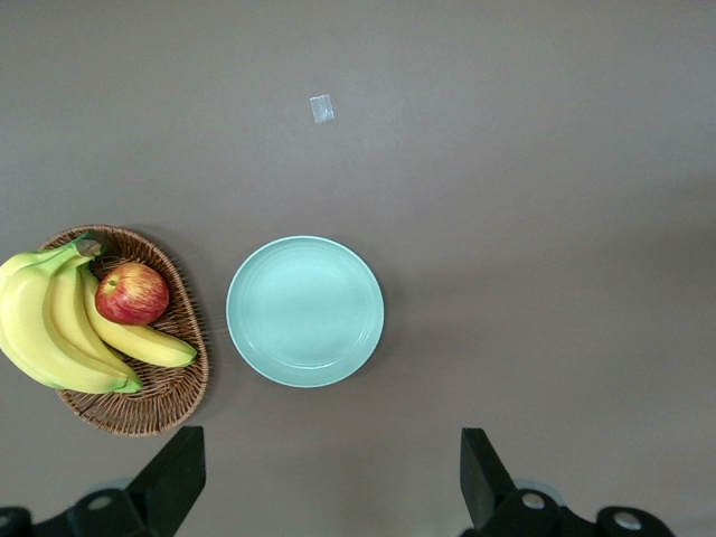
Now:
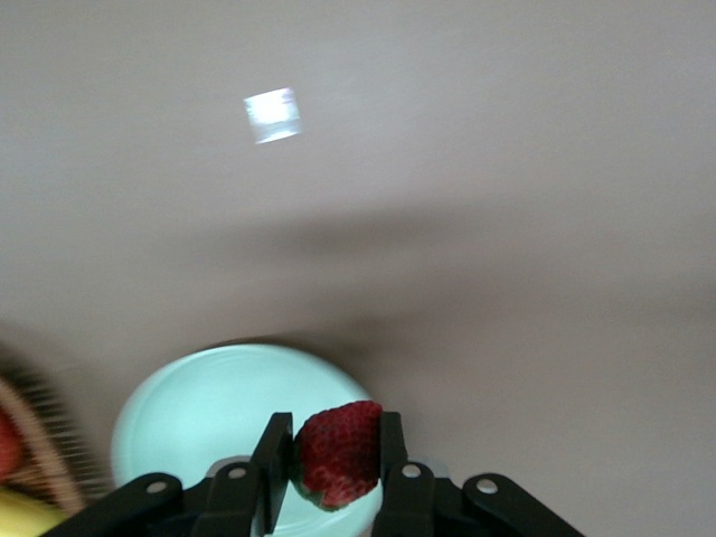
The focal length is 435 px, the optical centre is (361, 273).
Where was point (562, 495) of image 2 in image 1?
[496, 345]
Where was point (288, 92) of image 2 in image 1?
[330, 96]
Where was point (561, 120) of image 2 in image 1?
[479, 110]
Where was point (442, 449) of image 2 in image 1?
[419, 312]
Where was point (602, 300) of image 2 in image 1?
[511, 215]
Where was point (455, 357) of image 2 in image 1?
[425, 251]
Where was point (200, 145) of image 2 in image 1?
[281, 125]
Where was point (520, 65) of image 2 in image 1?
[455, 81]
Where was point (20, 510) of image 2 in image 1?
[168, 338]
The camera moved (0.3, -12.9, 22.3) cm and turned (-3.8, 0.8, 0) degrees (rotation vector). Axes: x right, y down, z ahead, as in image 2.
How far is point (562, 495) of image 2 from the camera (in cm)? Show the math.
In image 1: (496, 345)
Lens distortion: small
Without the rotation = (496, 345) rotated by (3.8, -0.8, 0) degrees = (488, 315)
Shift in y = 315 − 495 = -180 px
Pixels from centre = 315 − 273 = 42 px
Depth = (focal length × move down − pixels from centre × move ahead) / shift = (435 × (-12.9) − 42 × 22.3) / (-180) = (-5611.5 − 936.6) / (-180) = -6548.1 / (-180) = 36.4 cm
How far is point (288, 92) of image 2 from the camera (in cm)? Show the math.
In image 1: (330, 96)
Lens distortion: small
Without the rotation = (330, 96) rotated by (3.8, -0.8, 0) degrees = (323, 61)
Shift in x = 323 − 288 = 35 px
Pixels from centre = 323 − 361 = -38 px
Depth = (focal length × move right − pixels from centre × move ahead) / shift = (435 × 0.3 − (-38) × 22.3) / 35 = (130.5 − (-847.4)) / 35 = 977.9 / 35 = 27.9 cm
